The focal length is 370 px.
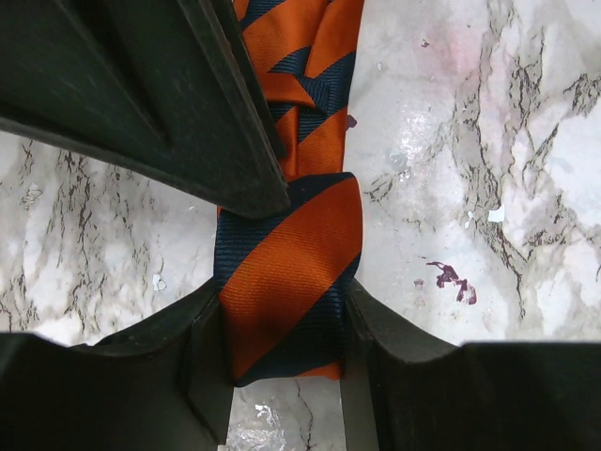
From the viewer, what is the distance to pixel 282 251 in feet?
0.348

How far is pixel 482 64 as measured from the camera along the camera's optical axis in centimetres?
16.0

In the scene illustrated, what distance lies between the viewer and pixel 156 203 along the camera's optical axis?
0.159 meters

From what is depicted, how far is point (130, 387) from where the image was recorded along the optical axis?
0.161ft

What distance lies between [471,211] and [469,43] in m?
0.075

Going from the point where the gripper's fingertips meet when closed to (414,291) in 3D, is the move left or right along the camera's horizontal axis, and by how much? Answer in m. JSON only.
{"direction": "right", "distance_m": 0.053}

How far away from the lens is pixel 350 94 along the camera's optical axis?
16.1 cm

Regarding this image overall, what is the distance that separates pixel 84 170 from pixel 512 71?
0.193m

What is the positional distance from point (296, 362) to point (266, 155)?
0.199 feet

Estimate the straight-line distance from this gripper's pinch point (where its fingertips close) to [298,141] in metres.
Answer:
0.056

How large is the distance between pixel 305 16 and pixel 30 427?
6.39 inches

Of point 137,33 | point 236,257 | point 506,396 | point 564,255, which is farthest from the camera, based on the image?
point 564,255

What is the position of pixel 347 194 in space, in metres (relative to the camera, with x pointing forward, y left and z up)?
(0.127, -0.015, 0.012)

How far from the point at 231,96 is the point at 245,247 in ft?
0.137

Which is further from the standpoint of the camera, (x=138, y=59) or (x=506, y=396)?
(x=138, y=59)

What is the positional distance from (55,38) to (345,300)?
0.090 m

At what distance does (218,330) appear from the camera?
0.094 metres

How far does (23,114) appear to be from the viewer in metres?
0.082

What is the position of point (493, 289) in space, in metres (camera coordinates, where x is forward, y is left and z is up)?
(0.154, -0.080, -0.025)

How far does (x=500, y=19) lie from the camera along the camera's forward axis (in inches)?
6.35

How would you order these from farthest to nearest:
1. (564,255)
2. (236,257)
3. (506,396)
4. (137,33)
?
(564,255) → (236,257) → (137,33) → (506,396)

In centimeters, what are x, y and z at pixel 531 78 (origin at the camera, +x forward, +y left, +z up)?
(15.9, -10.0, 6.6)

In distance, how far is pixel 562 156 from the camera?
157mm

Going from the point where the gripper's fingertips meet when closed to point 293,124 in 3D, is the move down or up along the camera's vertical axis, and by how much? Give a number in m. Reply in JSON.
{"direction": "up", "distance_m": 0.062}

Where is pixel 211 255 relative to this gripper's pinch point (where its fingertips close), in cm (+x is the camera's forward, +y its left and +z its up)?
(0.8, 3.3, 0.8)

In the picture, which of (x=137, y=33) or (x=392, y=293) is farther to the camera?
(x=392, y=293)

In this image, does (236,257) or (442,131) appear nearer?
(236,257)
